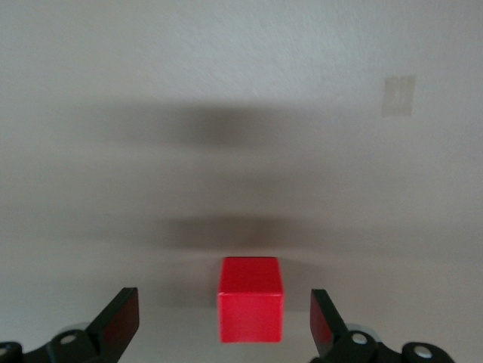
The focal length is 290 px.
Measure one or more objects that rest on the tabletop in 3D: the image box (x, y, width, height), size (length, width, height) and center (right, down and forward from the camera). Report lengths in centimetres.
- red cube: [217, 257, 67, 86], [4.8, 4.4, 5.1], [0.7, 9.2, 23.9] cm

